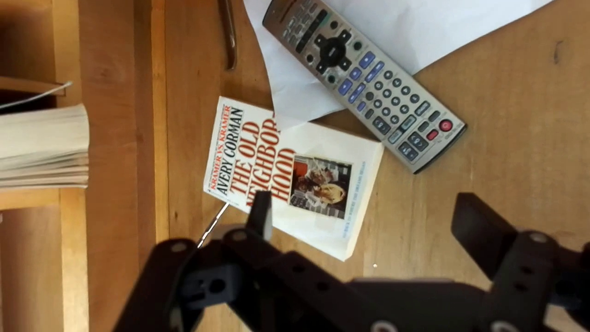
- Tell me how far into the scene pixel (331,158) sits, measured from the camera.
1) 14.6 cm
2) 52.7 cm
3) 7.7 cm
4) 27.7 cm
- 4
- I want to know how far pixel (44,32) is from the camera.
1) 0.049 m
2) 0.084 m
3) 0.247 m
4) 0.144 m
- 3
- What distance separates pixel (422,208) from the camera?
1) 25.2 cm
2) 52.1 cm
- 1
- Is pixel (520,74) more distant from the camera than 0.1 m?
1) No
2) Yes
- 2
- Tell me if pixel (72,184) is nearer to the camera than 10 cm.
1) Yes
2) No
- 2
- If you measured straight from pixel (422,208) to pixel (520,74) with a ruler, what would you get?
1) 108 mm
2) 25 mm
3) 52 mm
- 1
